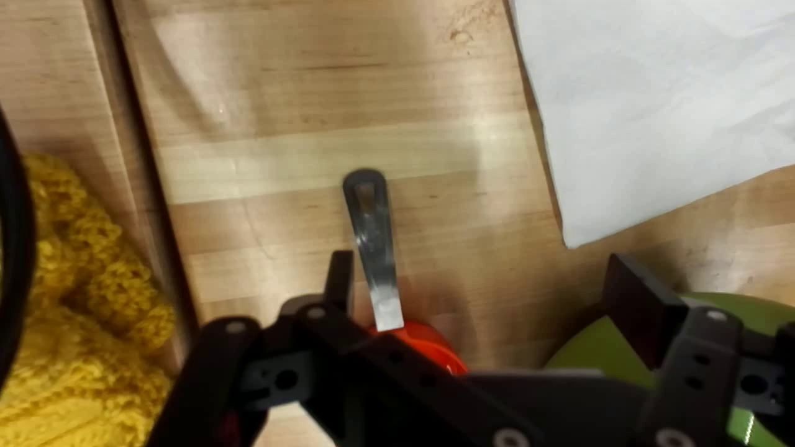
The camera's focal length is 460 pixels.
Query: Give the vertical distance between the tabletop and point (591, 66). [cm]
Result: It's 0.0 centimeters up.
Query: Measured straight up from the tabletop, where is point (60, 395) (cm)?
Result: Its height is 4.5 centimeters.
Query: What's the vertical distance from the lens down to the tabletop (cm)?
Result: The camera is at 21.3 centimeters.
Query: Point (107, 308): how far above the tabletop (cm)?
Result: Its height is 2.7 centimeters.
